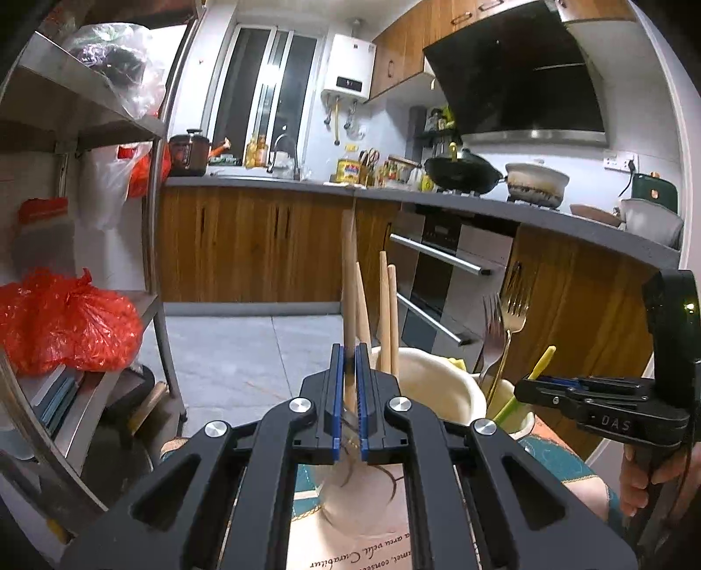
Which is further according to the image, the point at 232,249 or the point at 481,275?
the point at 232,249

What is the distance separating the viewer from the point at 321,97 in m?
1.648

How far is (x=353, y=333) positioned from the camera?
13.3cm

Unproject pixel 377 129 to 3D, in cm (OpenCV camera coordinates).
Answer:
(22.8, -116.5, 173.3)

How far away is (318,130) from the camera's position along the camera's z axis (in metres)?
1.760

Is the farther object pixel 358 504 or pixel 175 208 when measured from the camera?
pixel 175 208

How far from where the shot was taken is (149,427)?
52.9cm

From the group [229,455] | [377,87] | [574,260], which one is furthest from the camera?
[377,87]

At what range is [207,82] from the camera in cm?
123.7

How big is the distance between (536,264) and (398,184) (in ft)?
4.200

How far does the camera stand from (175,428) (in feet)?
1.896

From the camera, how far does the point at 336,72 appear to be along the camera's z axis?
147.8 centimetres

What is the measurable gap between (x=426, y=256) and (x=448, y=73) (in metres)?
1.044

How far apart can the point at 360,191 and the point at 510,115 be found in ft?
2.917

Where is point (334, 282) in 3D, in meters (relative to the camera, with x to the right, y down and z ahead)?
(-0.078, -0.035, 1.624)

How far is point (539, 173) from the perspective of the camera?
0.639 m

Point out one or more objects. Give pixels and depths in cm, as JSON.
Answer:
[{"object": "white ceramic holder", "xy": [443, 390], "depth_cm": 15.0}, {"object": "wooden chopstick", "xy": [349, 281], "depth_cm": 15.6}, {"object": "oven", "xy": [443, 272], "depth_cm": 83.1}, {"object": "metal shelf rack", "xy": [154, 194], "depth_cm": 49.4}]

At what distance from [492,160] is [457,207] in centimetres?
79.3
